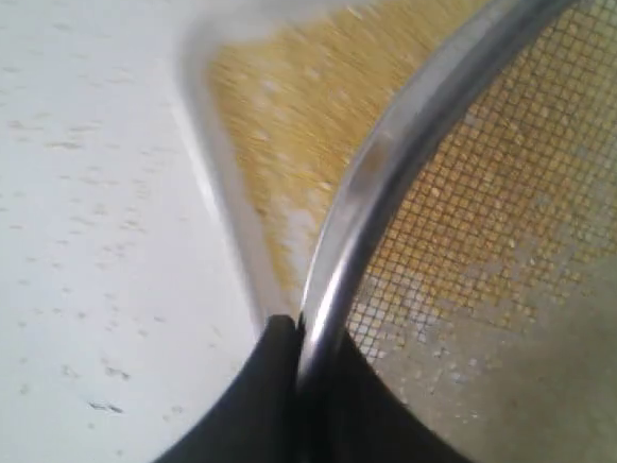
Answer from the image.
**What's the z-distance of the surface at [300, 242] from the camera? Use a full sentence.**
Measured from the camera, the surface at [300, 242] is 24.0 cm away.

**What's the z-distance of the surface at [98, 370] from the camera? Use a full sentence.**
Measured from the camera, the surface at [98, 370] is 23.6 cm away.

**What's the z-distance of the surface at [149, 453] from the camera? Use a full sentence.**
Measured from the camera, the surface at [149, 453] is 24.4 cm away.

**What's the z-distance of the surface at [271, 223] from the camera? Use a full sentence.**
Measured from the camera, the surface at [271, 223] is 23.7 cm away.

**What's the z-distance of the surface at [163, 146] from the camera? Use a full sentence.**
Measured from the camera, the surface at [163, 146] is 22.7 cm away.

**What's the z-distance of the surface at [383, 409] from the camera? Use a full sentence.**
Measured from the camera, the surface at [383, 409] is 8.0 cm away.

